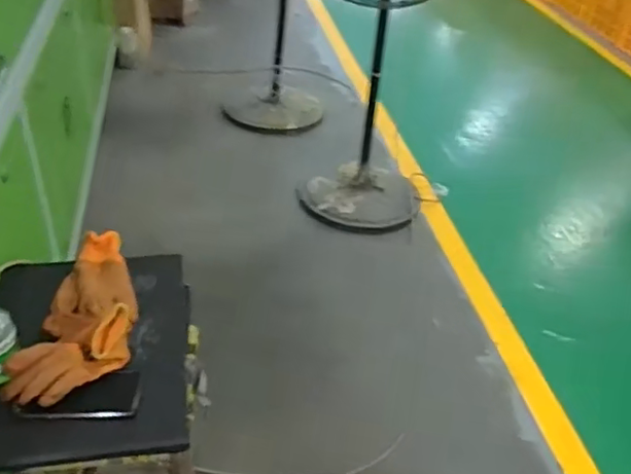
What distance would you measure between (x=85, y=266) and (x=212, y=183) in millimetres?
1948

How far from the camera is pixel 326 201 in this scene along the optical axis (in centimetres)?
222.8

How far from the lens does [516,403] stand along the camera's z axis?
1.572m

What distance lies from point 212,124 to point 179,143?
16.8cm

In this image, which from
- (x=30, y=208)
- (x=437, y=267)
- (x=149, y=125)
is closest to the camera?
(x=30, y=208)

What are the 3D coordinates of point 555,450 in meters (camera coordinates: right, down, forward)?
(0.579, 0.517, 1.475)

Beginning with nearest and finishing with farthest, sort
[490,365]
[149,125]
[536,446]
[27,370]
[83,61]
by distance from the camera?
[27,370] → [536,446] → [490,365] → [83,61] → [149,125]

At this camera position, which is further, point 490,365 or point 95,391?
point 490,365

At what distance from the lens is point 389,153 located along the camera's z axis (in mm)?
2428

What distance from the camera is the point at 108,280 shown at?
1.028 metres

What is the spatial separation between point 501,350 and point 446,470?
459mm

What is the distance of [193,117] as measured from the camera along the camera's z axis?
2819 millimetres

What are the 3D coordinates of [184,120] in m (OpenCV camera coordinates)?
(-0.576, -0.513, 2.822)

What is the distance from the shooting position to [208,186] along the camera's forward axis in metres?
2.947

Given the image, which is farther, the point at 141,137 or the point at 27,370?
the point at 141,137

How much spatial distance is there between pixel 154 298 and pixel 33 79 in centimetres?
91.0

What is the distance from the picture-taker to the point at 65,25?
2.100 m

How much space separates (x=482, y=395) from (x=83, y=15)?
1.840 m

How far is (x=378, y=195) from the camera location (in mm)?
2189

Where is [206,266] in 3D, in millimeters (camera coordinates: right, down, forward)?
(-376, 104, 2180)

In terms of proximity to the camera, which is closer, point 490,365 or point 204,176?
point 490,365

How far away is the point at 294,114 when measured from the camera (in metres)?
2.864

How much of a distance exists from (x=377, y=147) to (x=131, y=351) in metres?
1.676
